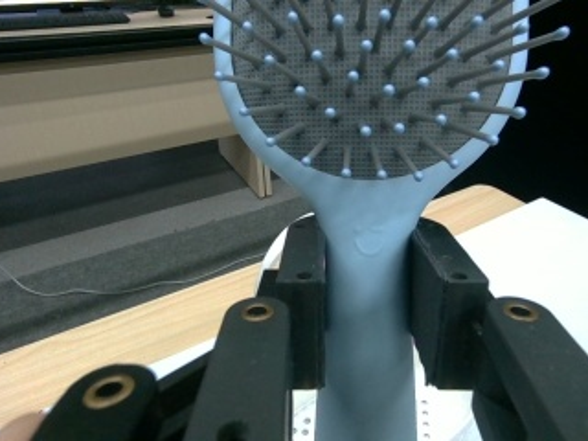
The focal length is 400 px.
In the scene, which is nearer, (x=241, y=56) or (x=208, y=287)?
(x=241, y=56)

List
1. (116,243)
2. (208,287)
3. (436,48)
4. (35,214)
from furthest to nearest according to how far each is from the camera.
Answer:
(35,214) → (116,243) → (208,287) → (436,48)

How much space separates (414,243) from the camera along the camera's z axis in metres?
0.09

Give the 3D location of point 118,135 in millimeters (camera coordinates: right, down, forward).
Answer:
(-632, -310, 1512)

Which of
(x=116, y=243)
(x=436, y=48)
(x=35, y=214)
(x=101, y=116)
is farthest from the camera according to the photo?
(x=35, y=214)

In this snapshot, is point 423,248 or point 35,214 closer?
point 423,248

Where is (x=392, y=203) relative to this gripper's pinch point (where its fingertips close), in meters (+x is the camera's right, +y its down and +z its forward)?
(0.002, -0.012, -0.024)

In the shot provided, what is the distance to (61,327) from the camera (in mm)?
1265

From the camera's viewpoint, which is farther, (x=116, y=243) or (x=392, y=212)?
(x=116, y=243)

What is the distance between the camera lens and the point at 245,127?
89mm

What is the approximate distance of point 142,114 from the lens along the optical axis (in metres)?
1.52

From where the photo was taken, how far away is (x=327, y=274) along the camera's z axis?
96 millimetres

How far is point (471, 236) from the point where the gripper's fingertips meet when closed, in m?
0.40

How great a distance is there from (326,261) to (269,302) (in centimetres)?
2.5

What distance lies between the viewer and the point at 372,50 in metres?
0.08

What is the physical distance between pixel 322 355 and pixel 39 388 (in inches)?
14.14

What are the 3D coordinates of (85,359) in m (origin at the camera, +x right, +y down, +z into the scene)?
(-0.184, 0.123, 0.371)

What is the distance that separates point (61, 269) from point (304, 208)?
94.1 centimetres

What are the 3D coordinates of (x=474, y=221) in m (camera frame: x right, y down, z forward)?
(0.246, 0.001, 0.522)

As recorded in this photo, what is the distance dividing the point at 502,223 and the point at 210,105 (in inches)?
53.05

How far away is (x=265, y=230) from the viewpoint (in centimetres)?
164.9

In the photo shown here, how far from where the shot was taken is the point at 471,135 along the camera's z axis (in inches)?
2.97

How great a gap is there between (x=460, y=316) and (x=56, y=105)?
1573mm

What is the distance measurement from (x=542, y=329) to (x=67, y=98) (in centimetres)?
158.0

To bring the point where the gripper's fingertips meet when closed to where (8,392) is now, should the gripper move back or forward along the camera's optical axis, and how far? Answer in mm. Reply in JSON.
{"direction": "forward", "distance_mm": 234}

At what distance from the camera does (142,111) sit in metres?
1.51

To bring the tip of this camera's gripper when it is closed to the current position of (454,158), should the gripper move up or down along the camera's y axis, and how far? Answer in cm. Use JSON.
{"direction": "up", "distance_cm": 2.1}
